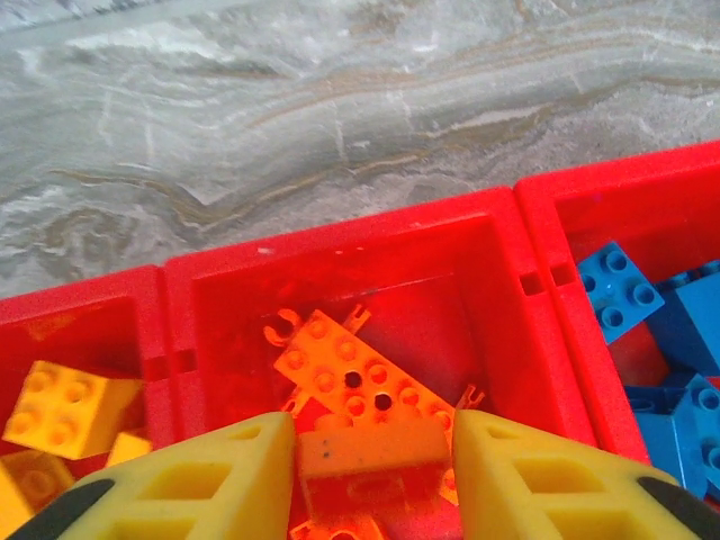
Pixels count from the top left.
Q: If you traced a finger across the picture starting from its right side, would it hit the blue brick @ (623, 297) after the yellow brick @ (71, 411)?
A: No
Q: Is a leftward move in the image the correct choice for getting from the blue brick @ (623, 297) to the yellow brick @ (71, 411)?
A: Yes
